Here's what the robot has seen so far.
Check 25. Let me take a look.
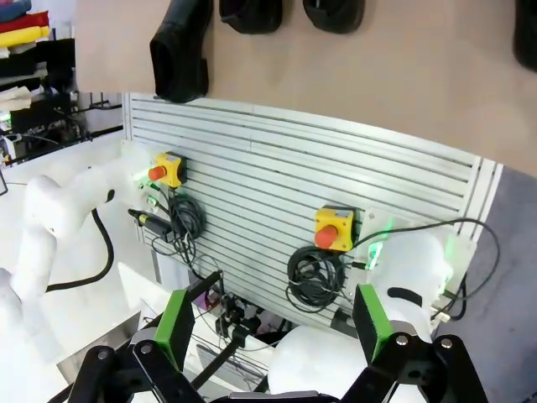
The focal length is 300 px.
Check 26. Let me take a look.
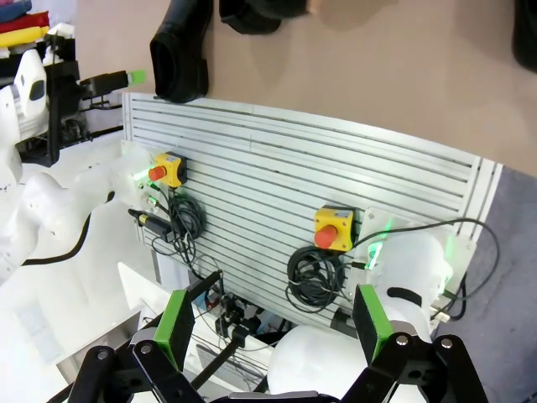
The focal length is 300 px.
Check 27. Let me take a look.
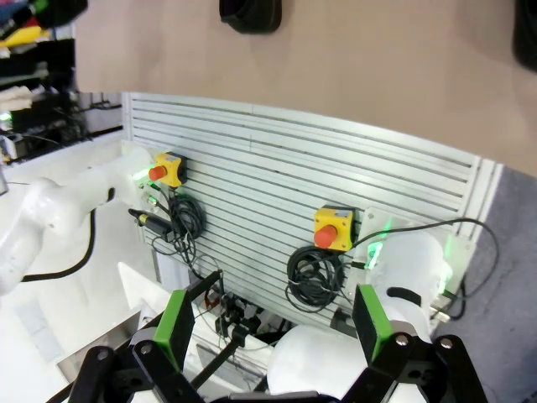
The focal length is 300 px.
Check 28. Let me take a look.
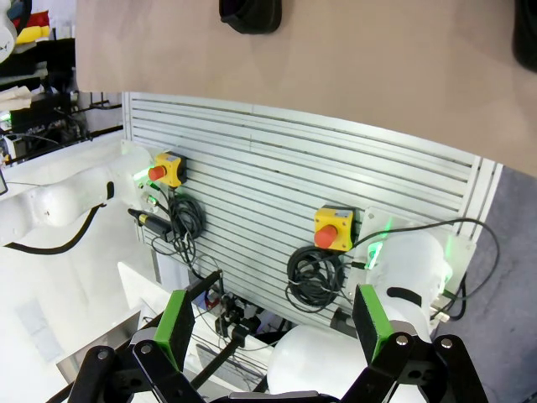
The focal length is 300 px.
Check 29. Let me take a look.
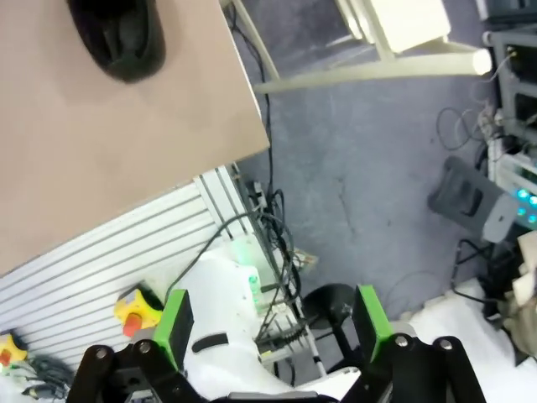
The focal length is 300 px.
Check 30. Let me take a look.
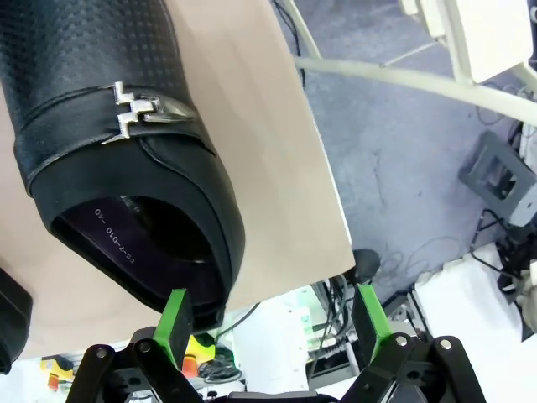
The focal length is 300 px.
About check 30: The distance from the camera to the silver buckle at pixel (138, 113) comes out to 10 cm.
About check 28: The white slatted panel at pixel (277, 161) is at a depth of 68 cm.
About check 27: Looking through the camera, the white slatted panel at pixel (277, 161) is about 68 cm away.
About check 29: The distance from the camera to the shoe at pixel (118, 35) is 24 cm.
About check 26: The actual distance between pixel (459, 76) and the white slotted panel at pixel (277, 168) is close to 44 cm.
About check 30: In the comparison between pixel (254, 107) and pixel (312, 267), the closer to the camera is pixel (254, 107).
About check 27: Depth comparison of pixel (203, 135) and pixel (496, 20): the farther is pixel (203, 135).
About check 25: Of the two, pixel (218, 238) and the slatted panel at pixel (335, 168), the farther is pixel (218, 238).
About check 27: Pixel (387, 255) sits 53 cm from the camera.
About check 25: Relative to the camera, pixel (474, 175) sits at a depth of 46 cm.
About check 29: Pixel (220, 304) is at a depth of 49 cm.
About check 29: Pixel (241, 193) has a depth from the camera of 59 cm.
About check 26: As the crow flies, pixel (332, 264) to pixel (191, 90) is 47 cm.
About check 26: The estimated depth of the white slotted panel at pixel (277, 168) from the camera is 69 cm.
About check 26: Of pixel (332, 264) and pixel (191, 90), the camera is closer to pixel (191, 90).
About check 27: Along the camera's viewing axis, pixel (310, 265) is 72 cm out.
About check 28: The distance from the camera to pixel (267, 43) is 44 cm.
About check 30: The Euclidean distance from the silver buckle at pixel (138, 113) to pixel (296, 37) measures 102 cm.
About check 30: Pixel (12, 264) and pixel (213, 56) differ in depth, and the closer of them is pixel (213, 56).
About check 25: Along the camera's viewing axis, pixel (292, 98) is 46 cm out.
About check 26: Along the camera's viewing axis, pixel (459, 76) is 32 cm out.
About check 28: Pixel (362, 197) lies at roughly 60 cm from the camera.
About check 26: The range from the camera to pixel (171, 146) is 85 cm.
